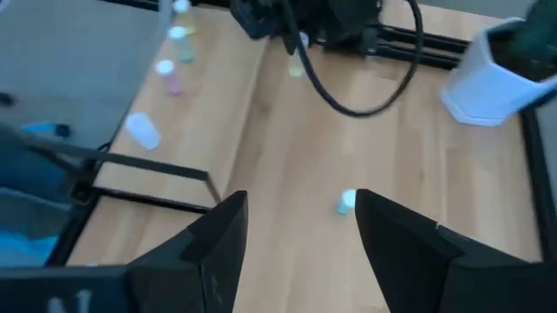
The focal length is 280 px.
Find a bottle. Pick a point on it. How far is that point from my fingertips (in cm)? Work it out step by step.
Where the fingertips would meet: pixel (305, 201), depth ≈ 10.9 cm
Bottle: pixel (177, 31), depth ≈ 47.0 cm
Forward = object depth − fingertip depth = 47.0 − 10.9 = 36.1 cm
Right of the fingertips ≈ -18.1 cm
Down from the fingertips ≈ -22.5 cm
Straight-line distance = √(forward² + right² + down²) = √(36.1² + (-18.1)² + (-22.5)²) = 46.2 cm
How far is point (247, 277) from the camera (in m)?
0.417
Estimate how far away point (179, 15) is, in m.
0.519
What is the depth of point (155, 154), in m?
0.443
